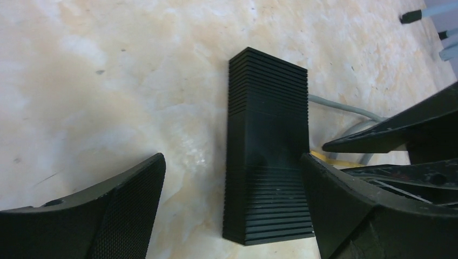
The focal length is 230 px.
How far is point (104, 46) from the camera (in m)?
0.148
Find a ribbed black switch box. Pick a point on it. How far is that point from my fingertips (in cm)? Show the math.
Where the fingertips would meet: at (232, 160), depth ≈ 14.9 cm
Ribbed black switch box: at (266, 209), depth ≈ 15.8 cm
Forward = object depth - fingertip depth = 15.8 - 14.9 = 0.9 cm
Right of the fingertips ≈ 2.3 cm
Down from the fingertips ≈ 3.5 cm
Distance = √(forward² + right² + down²) = √(0.9² + 2.3² + 3.5²) = 4.3 cm
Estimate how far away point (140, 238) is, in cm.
10.8
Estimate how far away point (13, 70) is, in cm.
12.3
